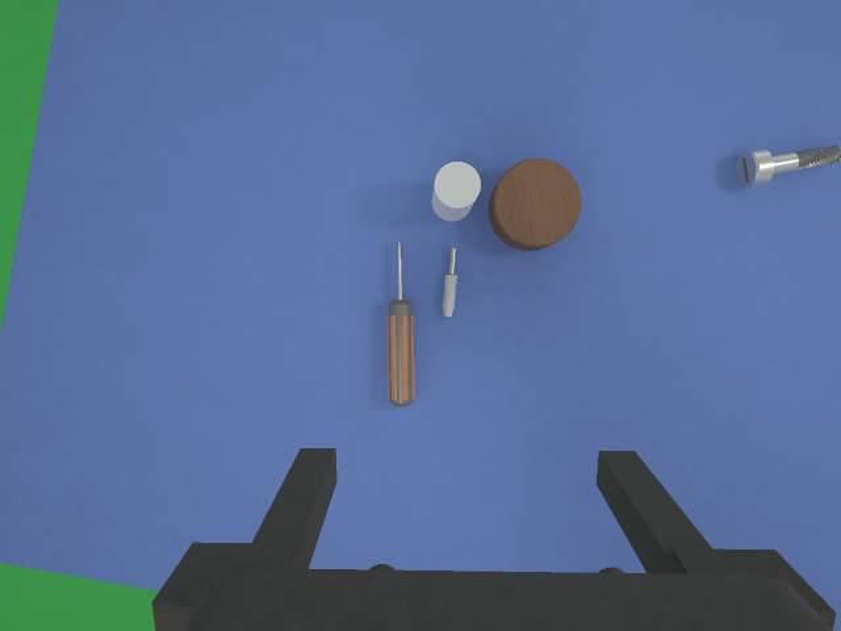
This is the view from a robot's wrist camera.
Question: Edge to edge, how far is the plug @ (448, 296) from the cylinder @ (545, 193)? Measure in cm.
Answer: 2.7

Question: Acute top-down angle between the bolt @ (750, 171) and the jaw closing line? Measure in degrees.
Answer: 11

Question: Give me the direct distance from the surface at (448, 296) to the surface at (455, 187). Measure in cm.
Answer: 7.3

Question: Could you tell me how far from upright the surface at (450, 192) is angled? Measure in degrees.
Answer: 90

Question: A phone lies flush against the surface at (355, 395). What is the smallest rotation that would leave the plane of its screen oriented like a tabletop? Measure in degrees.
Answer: 0

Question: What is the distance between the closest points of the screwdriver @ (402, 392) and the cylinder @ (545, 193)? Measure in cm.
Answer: 5.9

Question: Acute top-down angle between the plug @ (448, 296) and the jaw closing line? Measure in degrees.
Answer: 85

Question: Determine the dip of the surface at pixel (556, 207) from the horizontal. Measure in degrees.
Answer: 0

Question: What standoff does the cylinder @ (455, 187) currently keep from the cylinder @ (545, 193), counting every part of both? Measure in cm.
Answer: 1.1

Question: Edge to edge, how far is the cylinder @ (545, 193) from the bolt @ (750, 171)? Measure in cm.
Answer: 11.0

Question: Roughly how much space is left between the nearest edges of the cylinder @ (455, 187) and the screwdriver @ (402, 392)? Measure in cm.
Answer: 3.0

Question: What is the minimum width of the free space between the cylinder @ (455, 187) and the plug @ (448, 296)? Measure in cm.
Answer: 1.7

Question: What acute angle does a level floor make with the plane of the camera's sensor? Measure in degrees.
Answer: 1

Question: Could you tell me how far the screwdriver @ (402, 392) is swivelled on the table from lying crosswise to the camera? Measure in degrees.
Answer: 89

